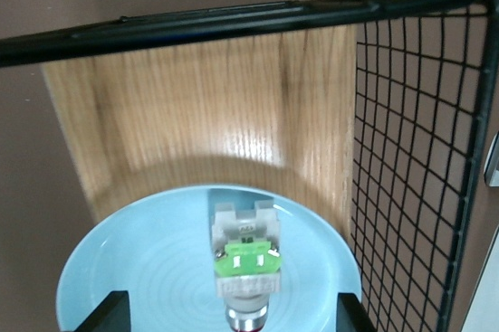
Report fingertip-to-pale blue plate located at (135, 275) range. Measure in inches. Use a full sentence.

The separation between the fingertips and the pale blue plate measures 3.4 inches.

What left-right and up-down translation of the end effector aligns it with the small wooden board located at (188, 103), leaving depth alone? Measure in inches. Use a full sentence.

Aligning the claw with the small wooden board in the gripper frame takes 1.0 inches left and 3.9 inches up.

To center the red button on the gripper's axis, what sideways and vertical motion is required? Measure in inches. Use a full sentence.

Relative to where the gripper currently aims, the red button lies 0.2 inches right and 0.4 inches up.

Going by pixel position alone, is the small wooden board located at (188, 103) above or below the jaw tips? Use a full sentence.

In the image, the small wooden board located at (188, 103) is above the jaw tips.

